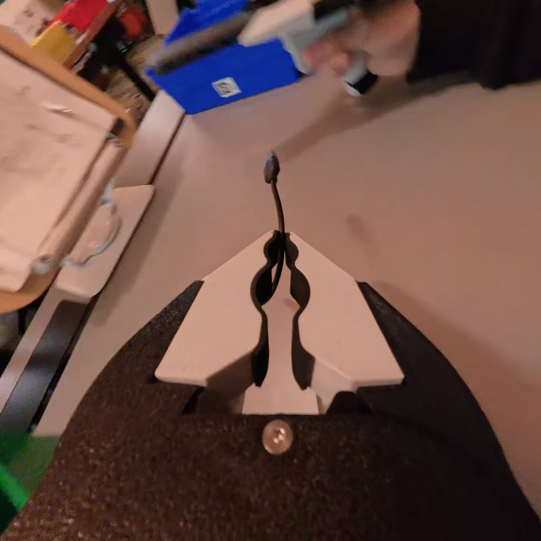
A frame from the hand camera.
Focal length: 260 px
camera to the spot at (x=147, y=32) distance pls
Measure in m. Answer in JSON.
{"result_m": 4.071}
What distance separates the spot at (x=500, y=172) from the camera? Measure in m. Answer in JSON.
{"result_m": 0.219}
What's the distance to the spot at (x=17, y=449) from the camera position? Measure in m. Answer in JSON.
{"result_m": 0.248}
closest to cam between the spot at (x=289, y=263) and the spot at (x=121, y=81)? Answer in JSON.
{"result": "spot at (x=289, y=263)"}
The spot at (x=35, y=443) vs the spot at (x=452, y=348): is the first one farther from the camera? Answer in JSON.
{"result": true}
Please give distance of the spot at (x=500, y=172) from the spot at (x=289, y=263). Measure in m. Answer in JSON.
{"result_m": 0.234}
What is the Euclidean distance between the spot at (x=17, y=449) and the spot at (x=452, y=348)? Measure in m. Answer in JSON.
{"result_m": 0.384}
